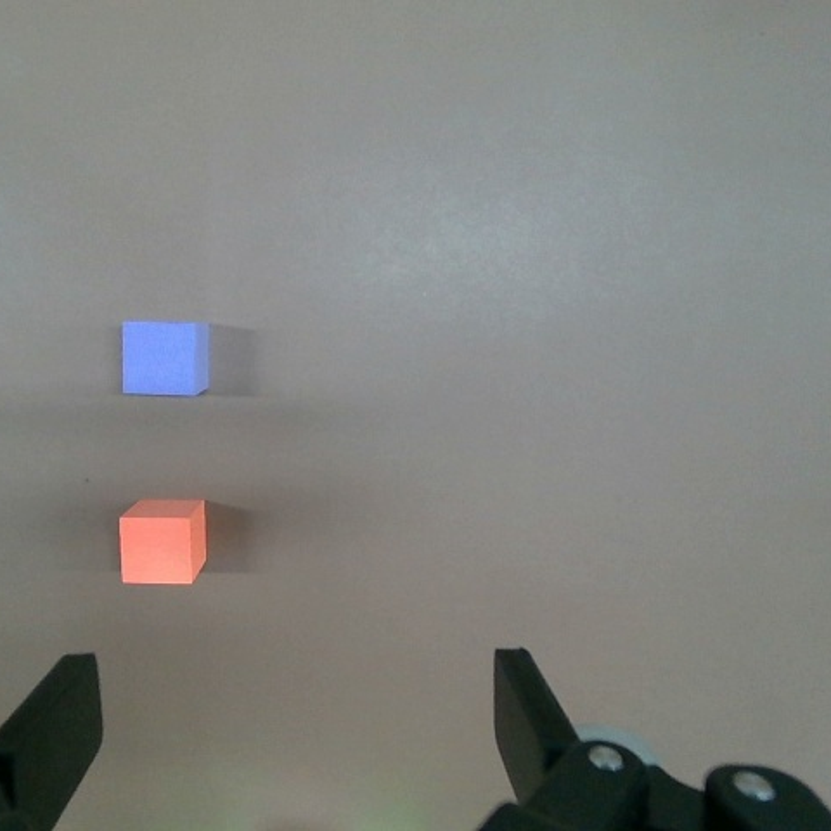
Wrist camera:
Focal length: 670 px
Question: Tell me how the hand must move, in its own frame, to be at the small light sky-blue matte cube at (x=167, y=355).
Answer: 130 millimeters to the left, 66 millimeters up, 402 millimeters forward

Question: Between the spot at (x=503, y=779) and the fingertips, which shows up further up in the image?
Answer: the fingertips

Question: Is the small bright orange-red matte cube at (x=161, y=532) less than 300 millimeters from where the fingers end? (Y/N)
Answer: N

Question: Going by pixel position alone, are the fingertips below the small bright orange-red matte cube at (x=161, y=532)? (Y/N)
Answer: Y

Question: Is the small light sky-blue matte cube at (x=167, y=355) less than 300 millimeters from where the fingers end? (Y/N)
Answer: N

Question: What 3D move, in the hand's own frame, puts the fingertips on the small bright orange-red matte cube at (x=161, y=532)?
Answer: 142 millimeters to the left, 87 millimeters down, 412 millimeters forward

